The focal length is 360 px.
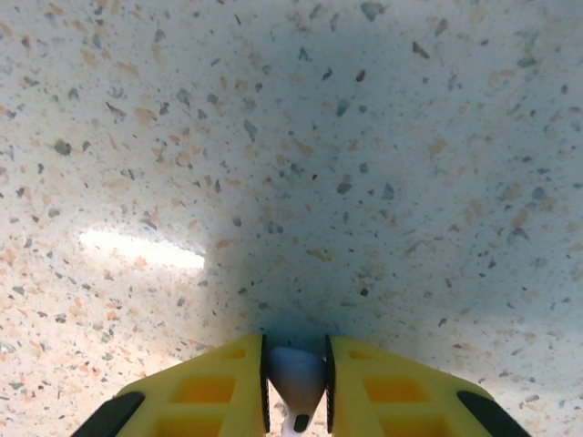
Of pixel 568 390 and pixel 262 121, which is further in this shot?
pixel 568 390

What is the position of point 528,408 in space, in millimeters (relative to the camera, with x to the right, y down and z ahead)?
(66, 52, 99)

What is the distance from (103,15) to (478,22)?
72 mm

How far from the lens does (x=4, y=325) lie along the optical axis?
9.6 cm

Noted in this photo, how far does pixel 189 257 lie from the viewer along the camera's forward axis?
0.086 m

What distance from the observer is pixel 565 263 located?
0.273 feet

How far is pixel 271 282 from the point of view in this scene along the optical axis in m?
0.088

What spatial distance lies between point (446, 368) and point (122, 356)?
88mm

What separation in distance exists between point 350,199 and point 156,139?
4.4 cm

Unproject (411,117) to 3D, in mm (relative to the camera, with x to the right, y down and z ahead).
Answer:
(24, -21, 73)

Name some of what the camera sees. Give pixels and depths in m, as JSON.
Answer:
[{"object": "speckled table", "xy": [291, 137], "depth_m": 0.076}]

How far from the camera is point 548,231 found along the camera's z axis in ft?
0.265

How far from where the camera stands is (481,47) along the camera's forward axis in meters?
0.068

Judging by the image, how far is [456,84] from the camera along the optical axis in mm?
71

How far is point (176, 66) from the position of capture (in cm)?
7.1

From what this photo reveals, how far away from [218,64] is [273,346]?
70mm
